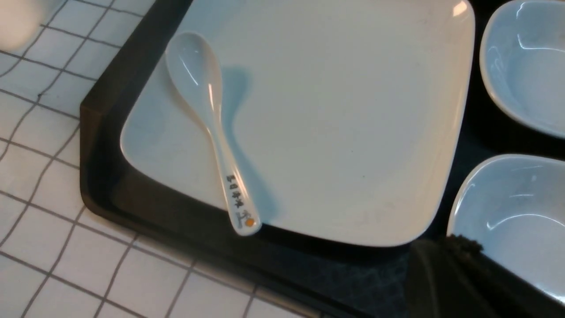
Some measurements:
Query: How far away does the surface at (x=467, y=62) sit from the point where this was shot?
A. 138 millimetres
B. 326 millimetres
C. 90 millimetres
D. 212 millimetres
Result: B
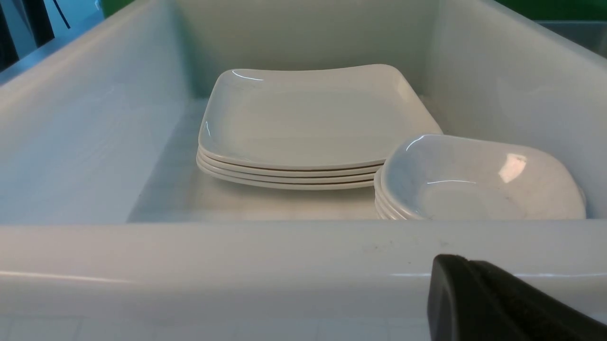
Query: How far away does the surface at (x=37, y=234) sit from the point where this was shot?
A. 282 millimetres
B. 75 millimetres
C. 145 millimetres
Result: C
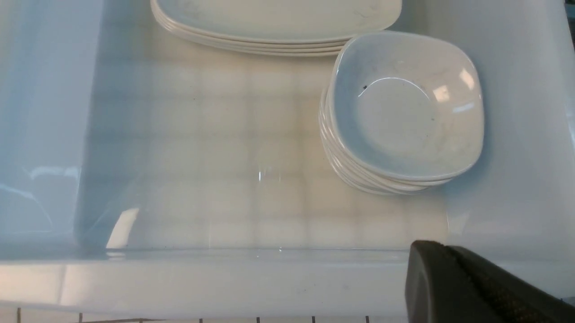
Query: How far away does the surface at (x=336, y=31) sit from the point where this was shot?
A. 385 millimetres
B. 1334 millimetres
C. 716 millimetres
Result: A
